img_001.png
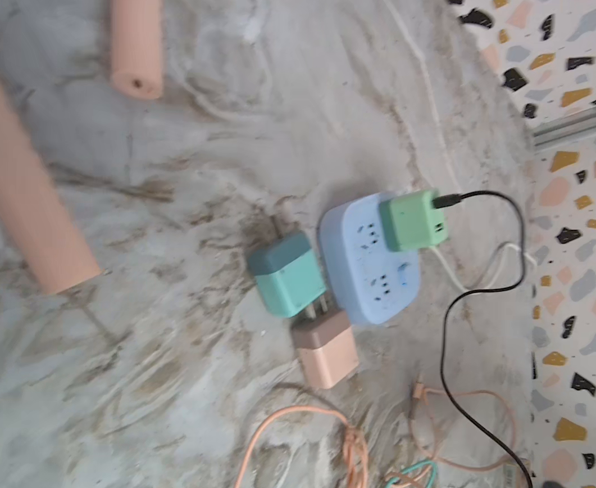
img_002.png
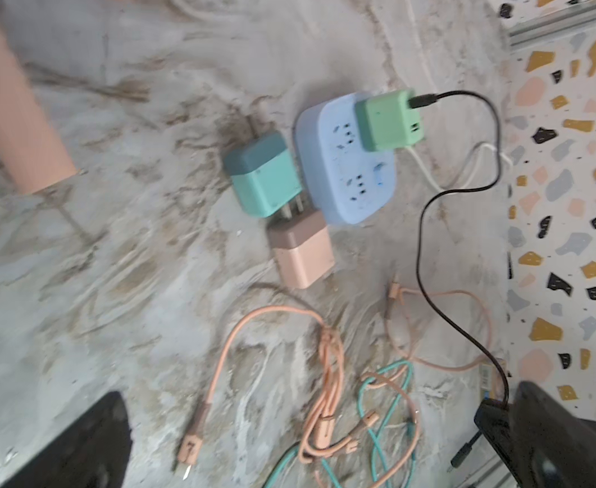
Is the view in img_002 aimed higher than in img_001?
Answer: no
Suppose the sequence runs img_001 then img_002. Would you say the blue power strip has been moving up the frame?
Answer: yes
